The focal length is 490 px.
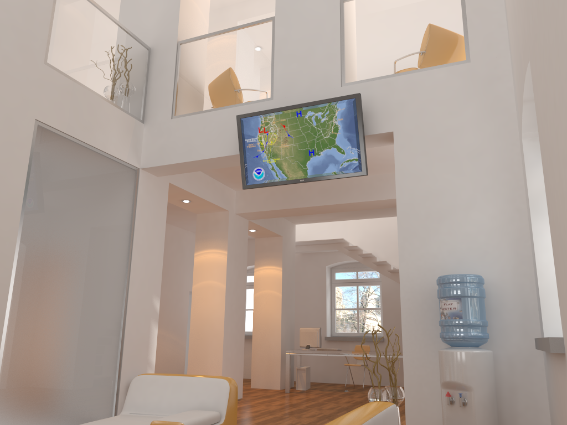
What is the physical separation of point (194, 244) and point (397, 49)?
7884 mm

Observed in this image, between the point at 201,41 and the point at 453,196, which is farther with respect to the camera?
the point at 201,41

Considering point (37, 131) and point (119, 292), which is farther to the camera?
point (119, 292)

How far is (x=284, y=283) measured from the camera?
10012 millimetres

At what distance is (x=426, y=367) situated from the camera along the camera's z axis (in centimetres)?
428

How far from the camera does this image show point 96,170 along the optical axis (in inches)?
215

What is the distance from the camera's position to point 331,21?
5.51m

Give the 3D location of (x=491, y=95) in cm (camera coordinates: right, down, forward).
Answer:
(196, -110, 461)

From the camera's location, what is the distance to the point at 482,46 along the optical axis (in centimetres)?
476

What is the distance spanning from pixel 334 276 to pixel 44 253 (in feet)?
26.2

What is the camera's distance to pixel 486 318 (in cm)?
418

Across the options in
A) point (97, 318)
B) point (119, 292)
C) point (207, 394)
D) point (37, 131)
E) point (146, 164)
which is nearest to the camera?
point (207, 394)

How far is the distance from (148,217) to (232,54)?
2.28 meters

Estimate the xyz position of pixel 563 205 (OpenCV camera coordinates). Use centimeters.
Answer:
(121, -3, 213)

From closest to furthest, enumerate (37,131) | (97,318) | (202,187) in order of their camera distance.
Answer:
(37,131) < (97,318) < (202,187)

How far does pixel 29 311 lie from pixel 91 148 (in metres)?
1.86

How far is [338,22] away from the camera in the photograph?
5478 millimetres

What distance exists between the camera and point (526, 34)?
3.01 m

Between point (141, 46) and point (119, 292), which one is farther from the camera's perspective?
point (141, 46)

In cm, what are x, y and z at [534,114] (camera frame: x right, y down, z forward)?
(197, -77, 385)

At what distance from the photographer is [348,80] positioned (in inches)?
208

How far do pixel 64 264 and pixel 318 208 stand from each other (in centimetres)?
410

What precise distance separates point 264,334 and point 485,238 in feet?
20.5
